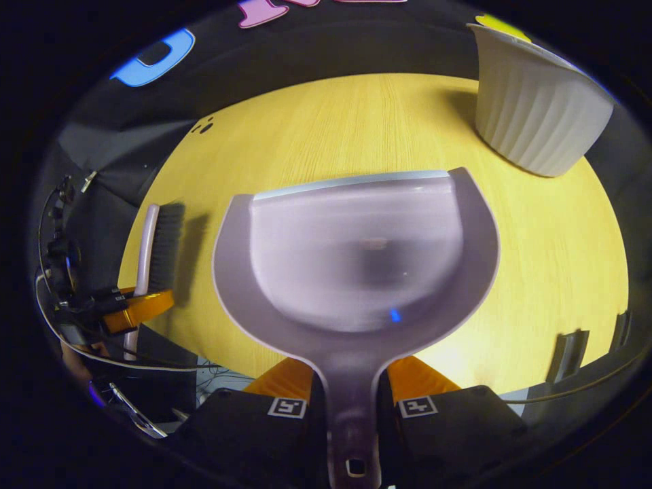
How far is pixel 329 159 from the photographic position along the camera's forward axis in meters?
0.266

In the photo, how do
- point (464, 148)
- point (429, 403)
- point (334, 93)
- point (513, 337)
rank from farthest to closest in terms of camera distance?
point (334, 93)
point (464, 148)
point (513, 337)
point (429, 403)

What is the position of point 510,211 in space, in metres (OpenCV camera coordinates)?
(0.198, -0.043, 0.171)

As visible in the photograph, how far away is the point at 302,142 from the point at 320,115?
0.087 metres

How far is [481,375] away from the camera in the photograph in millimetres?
129

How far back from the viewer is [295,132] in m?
0.315

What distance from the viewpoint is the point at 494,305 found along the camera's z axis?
14.9cm

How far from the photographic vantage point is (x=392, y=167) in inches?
9.20

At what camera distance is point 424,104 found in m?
0.276

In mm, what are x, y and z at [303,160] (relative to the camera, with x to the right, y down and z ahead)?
(-34, -131, 279)

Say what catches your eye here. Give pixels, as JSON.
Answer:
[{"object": "thin looping cable", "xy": [118, 363]}]

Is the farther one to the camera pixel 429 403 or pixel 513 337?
pixel 513 337

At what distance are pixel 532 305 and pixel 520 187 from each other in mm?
162

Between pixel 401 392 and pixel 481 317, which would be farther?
pixel 481 317

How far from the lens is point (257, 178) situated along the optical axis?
292 mm

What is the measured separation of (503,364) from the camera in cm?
12.4

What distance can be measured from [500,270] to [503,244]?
3.2cm

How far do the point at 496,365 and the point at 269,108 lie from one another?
24.30 inches
